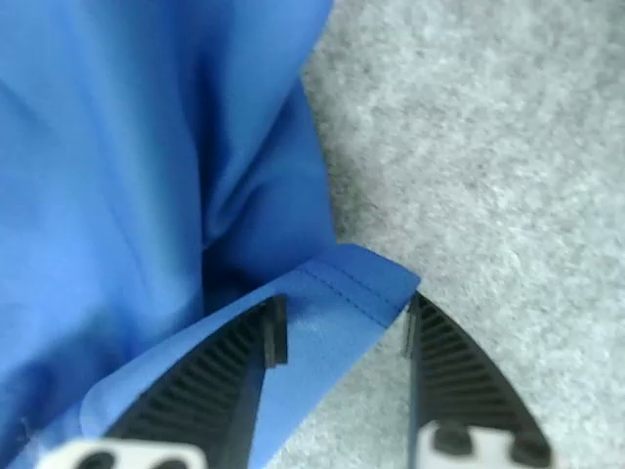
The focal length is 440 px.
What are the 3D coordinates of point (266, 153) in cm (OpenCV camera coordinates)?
(-1.4, -2.6, 13.9)

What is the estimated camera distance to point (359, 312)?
0.128 meters

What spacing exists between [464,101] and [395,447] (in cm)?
13.5

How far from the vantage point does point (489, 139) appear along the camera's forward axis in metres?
0.139

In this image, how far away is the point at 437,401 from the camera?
0.286 ft

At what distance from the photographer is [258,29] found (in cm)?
12.1

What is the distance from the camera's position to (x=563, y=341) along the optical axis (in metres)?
0.160

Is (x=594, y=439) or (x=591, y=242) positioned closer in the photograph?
(x=591, y=242)

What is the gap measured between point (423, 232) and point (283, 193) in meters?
0.049

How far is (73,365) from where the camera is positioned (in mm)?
161

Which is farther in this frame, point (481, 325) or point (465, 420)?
point (481, 325)

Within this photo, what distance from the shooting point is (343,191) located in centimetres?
14.7

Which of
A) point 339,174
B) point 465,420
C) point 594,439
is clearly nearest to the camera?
point 465,420

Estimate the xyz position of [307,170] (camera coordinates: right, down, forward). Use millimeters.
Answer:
(-1, -21, 141)

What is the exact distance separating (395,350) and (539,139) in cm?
8.8

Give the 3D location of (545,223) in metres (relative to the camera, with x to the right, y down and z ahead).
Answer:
(0.078, -0.004, 0.148)

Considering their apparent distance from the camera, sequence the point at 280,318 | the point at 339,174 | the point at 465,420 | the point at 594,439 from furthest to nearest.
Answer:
the point at 594,439 → the point at 339,174 → the point at 280,318 → the point at 465,420

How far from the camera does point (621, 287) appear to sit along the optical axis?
0.500 ft

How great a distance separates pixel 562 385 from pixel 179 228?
0.492ft

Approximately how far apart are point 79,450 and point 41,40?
112 mm

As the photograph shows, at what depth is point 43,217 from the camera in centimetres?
15.1

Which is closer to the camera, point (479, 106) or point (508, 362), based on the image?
point (479, 106)

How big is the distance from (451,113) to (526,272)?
0.061 m
